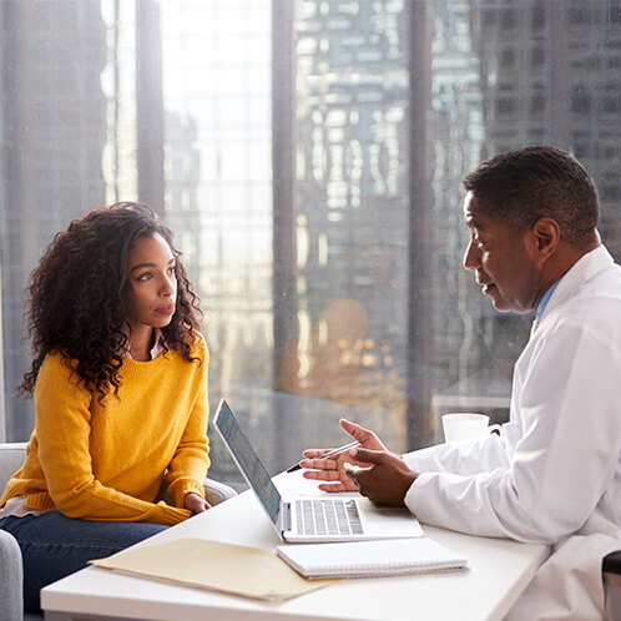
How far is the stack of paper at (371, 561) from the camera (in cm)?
134.3
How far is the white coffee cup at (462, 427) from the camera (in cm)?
244.7
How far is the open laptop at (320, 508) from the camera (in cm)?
156.6
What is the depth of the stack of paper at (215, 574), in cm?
133.2
